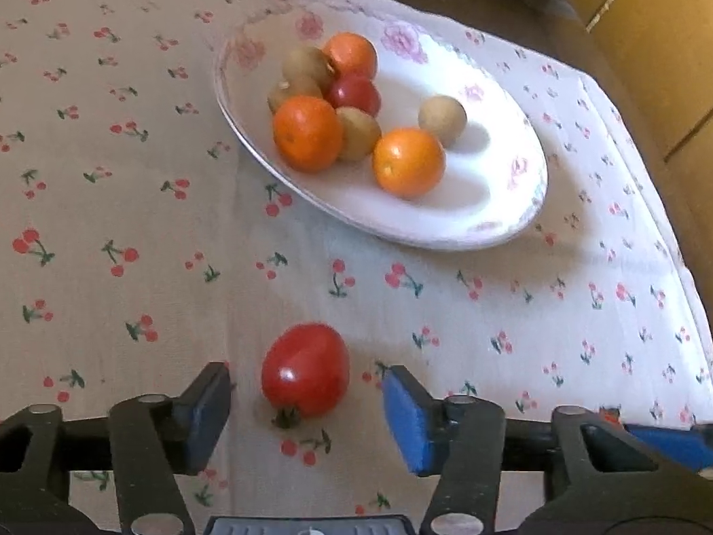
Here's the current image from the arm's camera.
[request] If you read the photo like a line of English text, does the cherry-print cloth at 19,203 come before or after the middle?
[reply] Before.
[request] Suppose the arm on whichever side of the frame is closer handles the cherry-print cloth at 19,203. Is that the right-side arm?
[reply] No.
